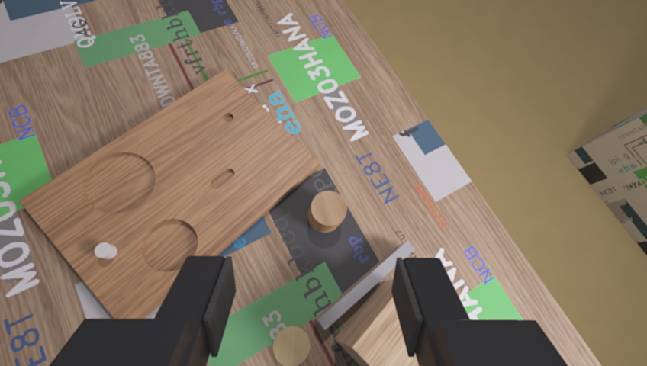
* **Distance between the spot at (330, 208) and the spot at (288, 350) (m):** 0.10
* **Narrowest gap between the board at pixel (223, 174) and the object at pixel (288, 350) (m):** 0.07
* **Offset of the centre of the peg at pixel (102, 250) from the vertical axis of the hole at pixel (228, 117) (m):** 0.13
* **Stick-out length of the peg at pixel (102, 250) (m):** 0.01
